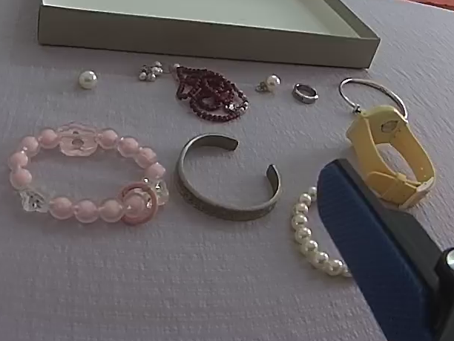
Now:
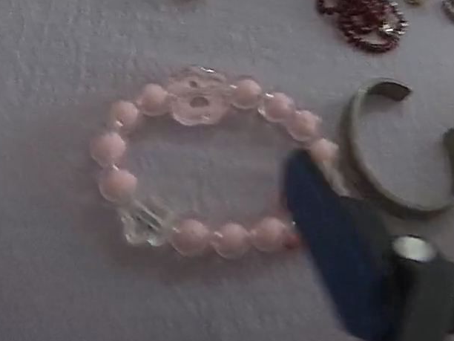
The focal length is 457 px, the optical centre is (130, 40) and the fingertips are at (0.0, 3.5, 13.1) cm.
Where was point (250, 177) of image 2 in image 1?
[105, 184]
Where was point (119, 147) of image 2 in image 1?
[24, 160]
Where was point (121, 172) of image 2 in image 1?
[23, 171]
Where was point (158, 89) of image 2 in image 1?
[51, 132]
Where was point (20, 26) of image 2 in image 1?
out of view
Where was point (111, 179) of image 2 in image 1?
[16, 175]
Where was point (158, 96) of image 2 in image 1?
[51, 136]
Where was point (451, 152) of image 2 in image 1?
[271, 179]
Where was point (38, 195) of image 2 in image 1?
out of view
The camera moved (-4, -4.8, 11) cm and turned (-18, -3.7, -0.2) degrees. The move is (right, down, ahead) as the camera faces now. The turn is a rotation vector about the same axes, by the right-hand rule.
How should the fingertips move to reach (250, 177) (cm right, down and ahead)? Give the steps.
Match in image 1: (105, 184)
Lens distortion: large, but it mostly cancels out here
With the camera's turn undone = (105, 184) rotated by (18, 3.7, 0.2) degrees = (135, 36)
Shift in y = 36 - 177 = -141 px
Pixels from centre = 36 - 40 = -4 px
Depth = (focal length * move down - pixels from centre * move ahead) / shift = (457 * (-4.8) - (-4) * 11) / (-141) = (-2193.6 - (-44)) / (-141) = -2149.6 / (-141) = 15.2 cm
Right of the camera: about 4.2 cm
Down from the camera: about 4.8 cm
Offset = (right, down, depth) - fingertips = (4.2, 4.8, 15.2) - (0.0, 3.5, 13.1) = (4.2, 1.3, 2.1) cm
Between the fingers? no
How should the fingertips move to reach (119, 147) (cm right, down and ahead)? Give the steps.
Match in image 1: (24, 160)
Lens distortion: small
With the camera's turn undone = (24, 160) rotated by (18, 3.7, 0.2) degrees = (58, 13)
Shift in y = 13 - 147 = -134 px
Pixels from centre = 13 - 40 = -27 px
Depth = (focal length * move down - pixels from centre * move ahead) / shift = (457 * (-4.8) - (-27) * 11) / (-134) = (-2193.6 - (-297)) / (-134) = -1896.6 / (-134) = 14.2 cm
Right of the camera = (x - centre x) * depth / focal length = (119 - 130) * 14.2 / 457 = -0.3 cm
Down from the camera = (y - centre y) * depth / focal length = (147 - 40) * 14.2 / 457 = 3.3 cm
Offset = (right, down, depth) - fingertips = (-0.3, 3.3, 14.2) - (0.0, 3.5, 13.1) = (-0.3, -0.2, 1.1) cm
Between the fingers? maybe
